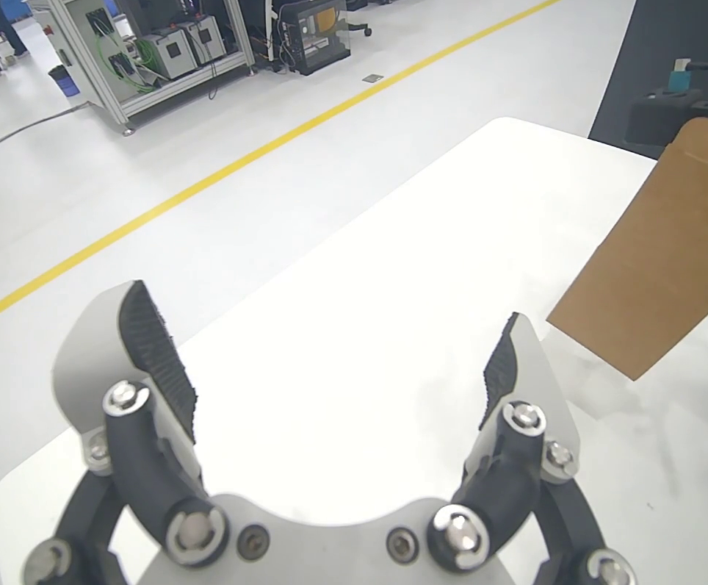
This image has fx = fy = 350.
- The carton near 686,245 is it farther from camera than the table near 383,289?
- No
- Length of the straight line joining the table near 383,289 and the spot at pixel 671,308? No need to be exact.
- 0.29 metres
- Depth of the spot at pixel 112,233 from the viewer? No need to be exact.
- 1.71 metres
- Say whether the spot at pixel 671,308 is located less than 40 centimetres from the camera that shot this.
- Yes
